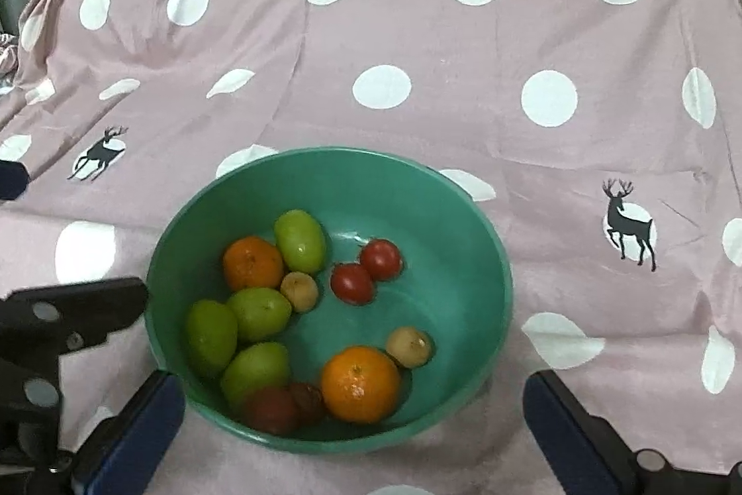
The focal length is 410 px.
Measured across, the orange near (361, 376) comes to 4.3 centimetres.
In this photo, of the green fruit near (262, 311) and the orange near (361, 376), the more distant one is the green fruit.
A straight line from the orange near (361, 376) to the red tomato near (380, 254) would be 10.3 centimetres long.
